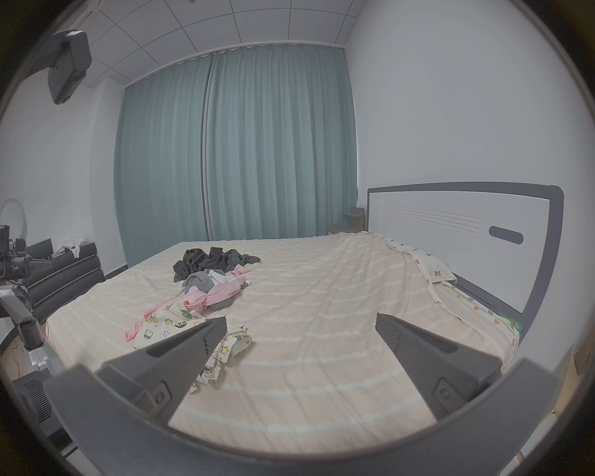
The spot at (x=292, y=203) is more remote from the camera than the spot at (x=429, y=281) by 3.9 feet.
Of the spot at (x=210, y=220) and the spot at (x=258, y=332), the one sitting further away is the spot at (x=210, y=220).
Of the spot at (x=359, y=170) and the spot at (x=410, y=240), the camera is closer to the spot at (x=410, y=240).
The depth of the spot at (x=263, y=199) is 5.6 feet.
